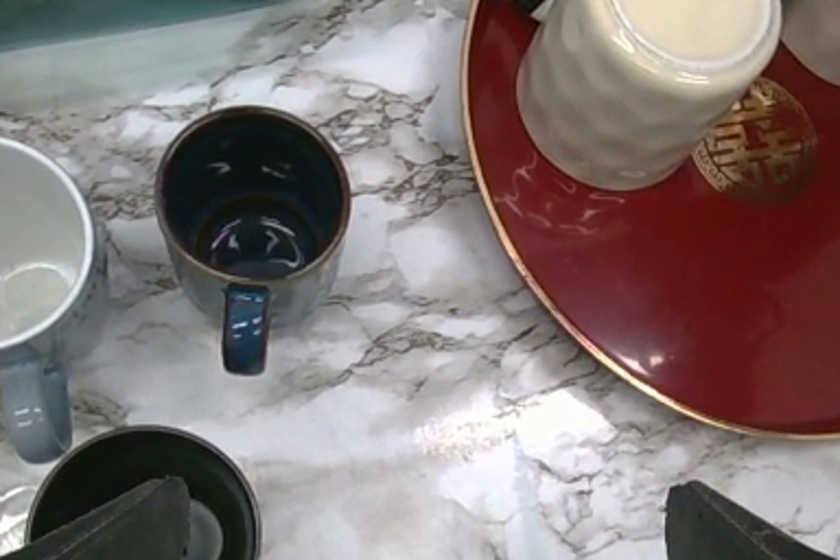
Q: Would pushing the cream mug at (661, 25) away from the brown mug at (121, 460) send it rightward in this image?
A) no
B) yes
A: B) yes
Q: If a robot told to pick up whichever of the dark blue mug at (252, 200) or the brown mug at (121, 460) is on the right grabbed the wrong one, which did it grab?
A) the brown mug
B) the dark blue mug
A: A) the brown mug
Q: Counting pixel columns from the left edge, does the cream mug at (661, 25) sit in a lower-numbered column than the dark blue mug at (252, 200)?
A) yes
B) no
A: B) no
